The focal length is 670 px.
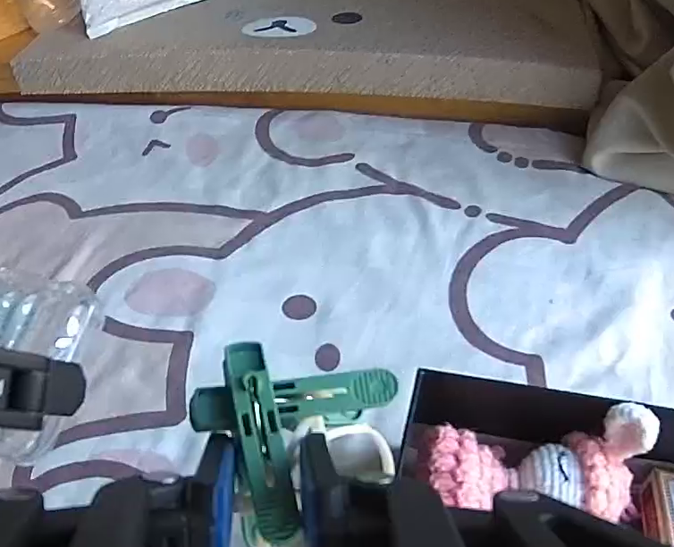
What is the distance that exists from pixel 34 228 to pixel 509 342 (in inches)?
14.29

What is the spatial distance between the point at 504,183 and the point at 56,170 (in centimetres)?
37.8

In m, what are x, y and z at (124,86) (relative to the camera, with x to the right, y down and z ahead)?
(-0.196, -0.177, 0.583)

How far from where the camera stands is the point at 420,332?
396 millimetres

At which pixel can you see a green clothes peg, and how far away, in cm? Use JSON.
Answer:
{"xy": [272, 408], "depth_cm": 13.0}

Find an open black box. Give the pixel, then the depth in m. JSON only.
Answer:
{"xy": [595, 408], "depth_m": 0.287}

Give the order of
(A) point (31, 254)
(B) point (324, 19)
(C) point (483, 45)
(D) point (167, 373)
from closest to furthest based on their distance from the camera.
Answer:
(D) point (167, 373), (A) point (31, 254), (C) point (483, 45), (B) point (324, 19)

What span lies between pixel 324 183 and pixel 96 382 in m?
0.227

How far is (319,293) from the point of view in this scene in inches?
16.60

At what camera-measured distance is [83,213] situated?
1.621ft

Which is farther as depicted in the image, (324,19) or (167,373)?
(324,19)

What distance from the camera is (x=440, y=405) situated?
12.13 inches

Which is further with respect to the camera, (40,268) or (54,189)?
(54,189)

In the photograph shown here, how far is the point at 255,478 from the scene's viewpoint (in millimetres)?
124

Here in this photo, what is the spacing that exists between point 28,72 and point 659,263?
58.9 centimetres

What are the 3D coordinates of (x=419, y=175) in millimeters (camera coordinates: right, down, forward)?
(64, -75, 507)

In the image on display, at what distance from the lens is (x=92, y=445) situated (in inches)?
13.62

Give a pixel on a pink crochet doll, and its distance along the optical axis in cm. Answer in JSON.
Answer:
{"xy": [553, 466], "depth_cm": 27.8}

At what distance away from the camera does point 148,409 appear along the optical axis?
1.189 ft

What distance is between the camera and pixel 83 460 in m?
0.339
